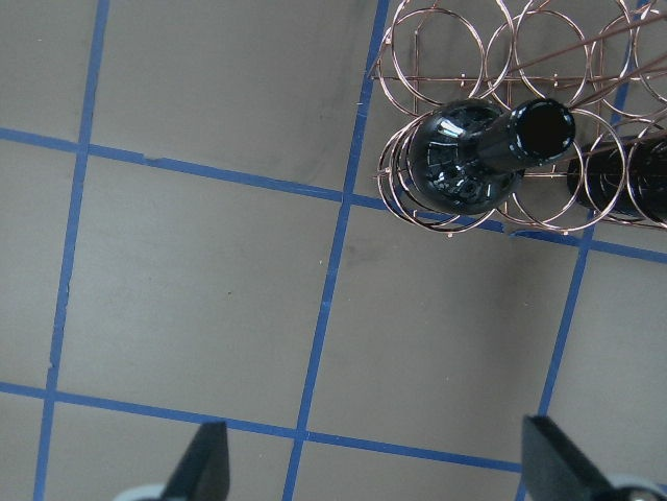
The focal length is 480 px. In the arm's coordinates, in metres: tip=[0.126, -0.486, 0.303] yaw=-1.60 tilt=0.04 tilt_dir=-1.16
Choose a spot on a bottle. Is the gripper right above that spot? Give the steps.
Bottle: at (471, 151)
Going straight down, the gripper lands at: (337, 287)
Gap right in the picture: about 0.067 m
Gap up in the picture: about 0.104 m
Picture right, in the arm's axes = (cos(yaw), sin(yaw)) = (cos(-1.60), sin(-1.60)) = (-0.029, -1.000)
Picture up, in the arm's axes = (-sin(yaw), cos(yaw)) = (1.000, -0.029)
Move = gap right * picture right + gap up * picture up = 0.067 * (-0.029, -1.000) + 0.104 * (1.000, -0.029) = (0.102, -0.070) m
Goal = tip + move = (0.126, -0.486) + (0.102, -0.070) = (0.228, -0.556) m
Length of the move = sqrt(0.102^2 + (-0.070)^2) = 0.124 m
Lined up (within 0.02 m)? 0.124 >= 0.02, so no
